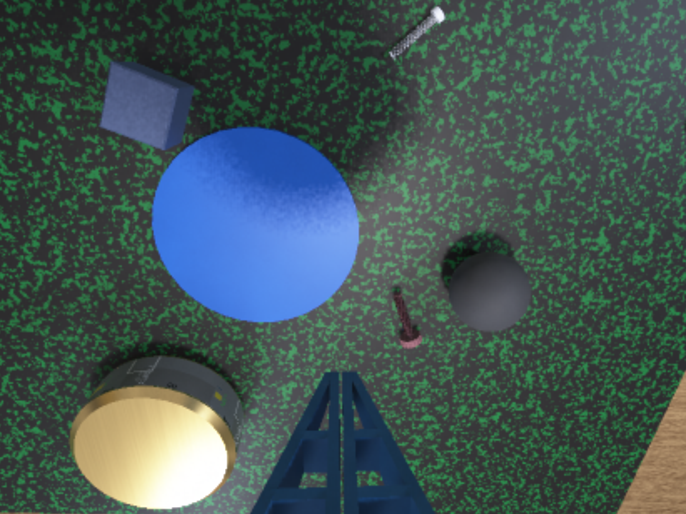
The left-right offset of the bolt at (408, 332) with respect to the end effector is 36 millimetres to the right.
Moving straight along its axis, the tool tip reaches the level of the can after 78 millimetres.
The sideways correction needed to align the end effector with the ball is 68 millimetres to the right.
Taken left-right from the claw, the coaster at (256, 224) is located 41 millimetres to the left.
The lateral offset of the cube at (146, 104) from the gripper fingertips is 74 millimetres to the left.
